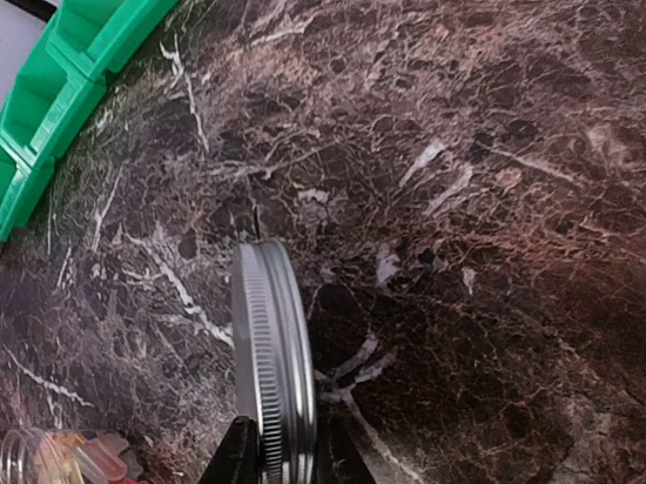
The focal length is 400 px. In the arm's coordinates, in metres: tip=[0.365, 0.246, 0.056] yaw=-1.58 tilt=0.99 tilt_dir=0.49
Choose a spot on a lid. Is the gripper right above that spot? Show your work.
Lid: pixel (273, 345)
Where the gripper would land: (365, 416)
Gap right in the image ≈ 0.010 m (measured in the arm's xy plane; from this camera angle, the point appears left of the landing spot)
Gap up in the image ≈ 0.021 m
Image right, in the arm's axes = (cos(yaw), sin(yaw)) = (cos(-1.58), sin(-1.58)) = (-0.009, -1.000)
Image up, in the arm's axes = (-sin(yaw), cos(yaw)) = (1.000, -0.009)
Move = gap right × image right + gap up × image up = 0.010 × (-0.009, -1.000) + 0.021 × (1.000, -0.009) = (0.021, -0.010) m
Target = tip + move = (0.365, 0.246) + (0.021, -0.010) = (0.386, 0.236) m
Distance to move = √(0.021² + (-0.010)²) = 0.023 m
Lined up (within 0.02 m)? 0.023 ≥ 0.02, so no
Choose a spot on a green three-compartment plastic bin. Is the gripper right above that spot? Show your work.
Green three-compartment plastic bin: pixel (119, 27)
Where the gripper would land: (365, 416)
Gap right in the image ≈ -0.190 m
Gap up in the image ≈ 0.300 m
Image right, in the arm's axes = (cos(yaw), sin(yaw)) = (cos(-1.58), sin(-1.58)) = (-0.009, -1.000)
Image up, in the arm's axes = (-sin(yaw), cos(yaw)) = (1.000, -0.009)
Move = gap right × image right + gap up × image up = -0.190 × (-0.009, -1.000) + 0.300 × (1.000, -0.009) = (0.302, 0.187) m
Target = tip + move = (0.365, 0.246) + (0.302, 0.187) = (0.667, 0.433) m
Distance to move = √(0.302² + 0.187²) = 0.355 m
Lined up (within 0.02 m)? 0.355 ≥ 0.02, so no
